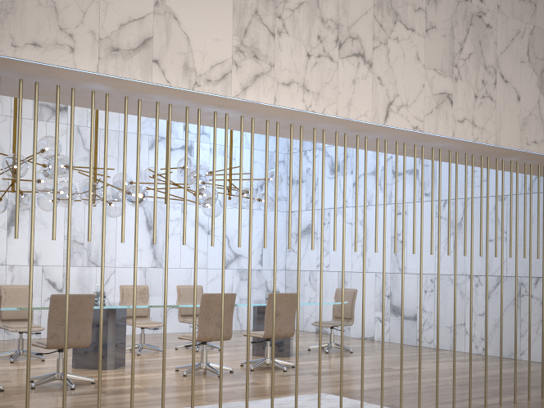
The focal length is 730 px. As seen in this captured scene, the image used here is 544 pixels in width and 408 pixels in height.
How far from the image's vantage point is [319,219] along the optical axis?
14.8 meters

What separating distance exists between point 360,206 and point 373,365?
15.0 ft

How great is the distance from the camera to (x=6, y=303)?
26.8ft

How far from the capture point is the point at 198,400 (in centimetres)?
701

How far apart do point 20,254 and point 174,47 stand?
27.2 feet

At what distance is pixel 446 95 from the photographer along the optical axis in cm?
653

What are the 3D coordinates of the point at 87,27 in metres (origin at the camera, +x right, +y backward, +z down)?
(-1.13, -4.46, -1.08)

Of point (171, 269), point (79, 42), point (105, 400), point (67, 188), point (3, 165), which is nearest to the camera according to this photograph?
point (79, 42)

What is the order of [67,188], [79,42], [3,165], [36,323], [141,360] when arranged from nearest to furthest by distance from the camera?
[79,42] < [3,165] < [67,188] < [141,360] < [36,323]

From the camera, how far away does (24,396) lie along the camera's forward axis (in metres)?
6.90

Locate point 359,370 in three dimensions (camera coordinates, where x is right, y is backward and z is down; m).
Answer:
(1.13, -9.39, 2.16)

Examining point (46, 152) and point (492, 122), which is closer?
point (492, 122)

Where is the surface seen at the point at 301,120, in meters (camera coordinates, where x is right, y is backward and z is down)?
(0.23, -5.85, -0.67)

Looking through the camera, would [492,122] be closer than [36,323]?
Yes

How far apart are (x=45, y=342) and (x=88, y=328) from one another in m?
0.50

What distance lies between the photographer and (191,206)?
1419cm

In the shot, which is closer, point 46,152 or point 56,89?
point 56,89

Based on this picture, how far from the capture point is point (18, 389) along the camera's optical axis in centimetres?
729

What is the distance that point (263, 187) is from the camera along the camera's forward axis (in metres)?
15.3

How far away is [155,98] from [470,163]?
4217 millimetres

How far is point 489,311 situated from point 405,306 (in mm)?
1709

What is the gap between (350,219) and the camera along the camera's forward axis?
14120mm

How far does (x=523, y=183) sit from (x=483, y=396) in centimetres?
448
